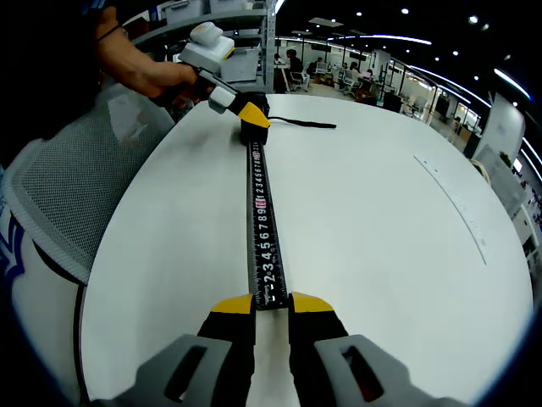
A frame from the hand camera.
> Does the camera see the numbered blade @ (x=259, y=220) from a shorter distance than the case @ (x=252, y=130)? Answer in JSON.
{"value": true}
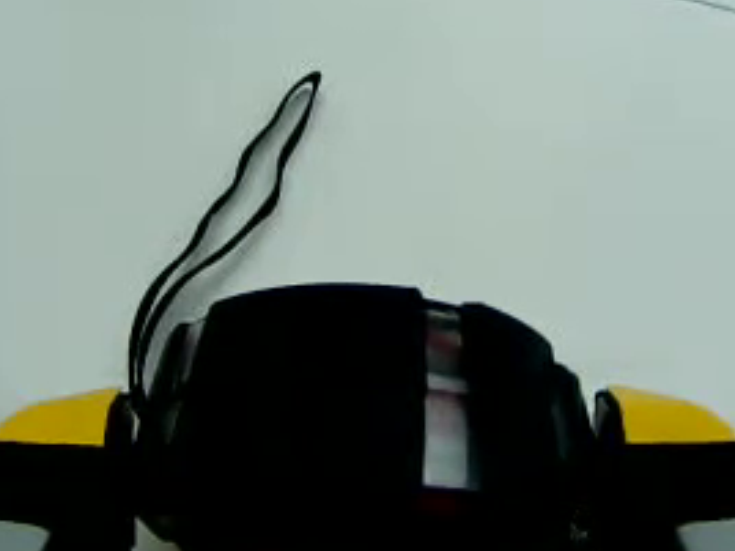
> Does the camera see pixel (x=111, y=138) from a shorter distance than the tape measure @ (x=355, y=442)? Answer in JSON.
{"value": false}
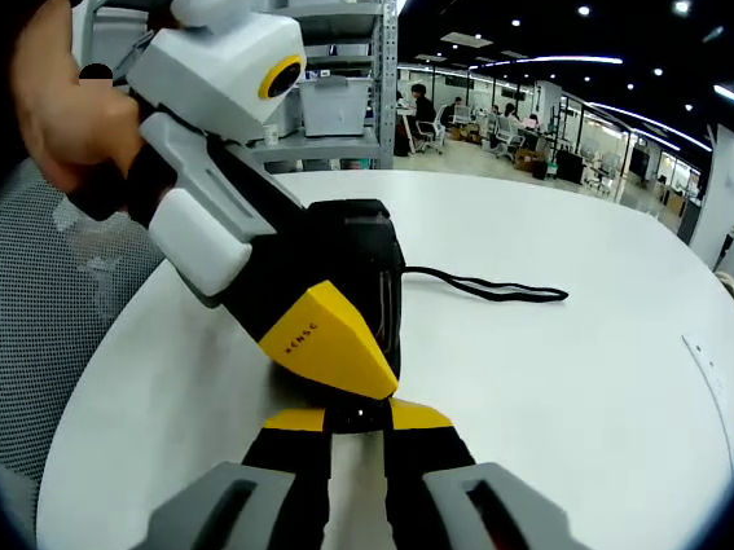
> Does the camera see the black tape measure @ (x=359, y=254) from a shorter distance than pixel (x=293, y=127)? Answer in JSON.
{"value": true}
